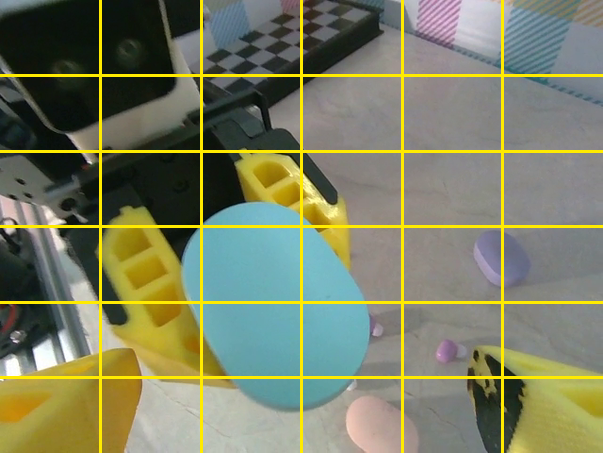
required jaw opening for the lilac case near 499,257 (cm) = 5
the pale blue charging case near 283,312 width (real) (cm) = 4
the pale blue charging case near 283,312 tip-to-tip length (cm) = 6
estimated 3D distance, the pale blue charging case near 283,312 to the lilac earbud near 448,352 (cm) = 29
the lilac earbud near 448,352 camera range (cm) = 33
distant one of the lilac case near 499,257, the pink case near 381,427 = lilac case
